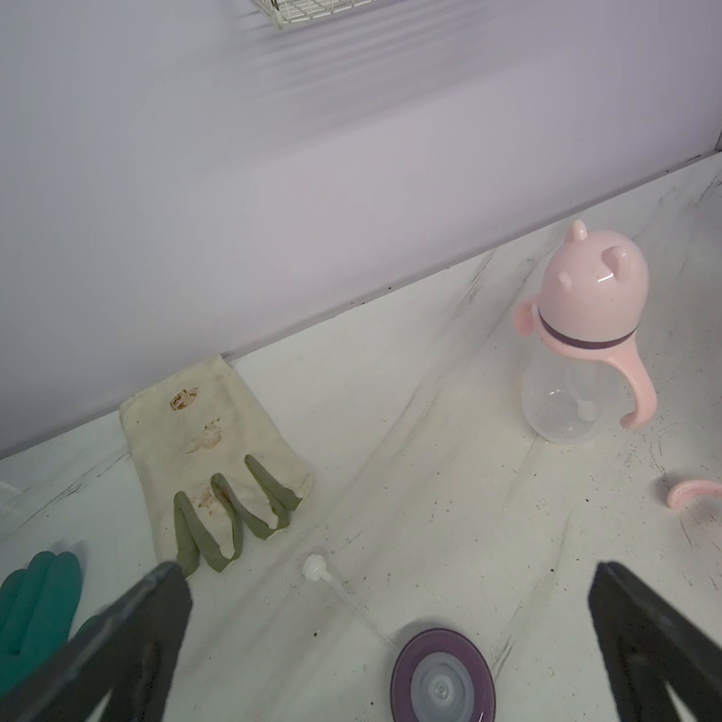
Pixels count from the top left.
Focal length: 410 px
Query: How far the fingers are from the purple collar at <443, 681>? (Unit: centimeters) Answer in JSON.
Result: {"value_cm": 21.6}
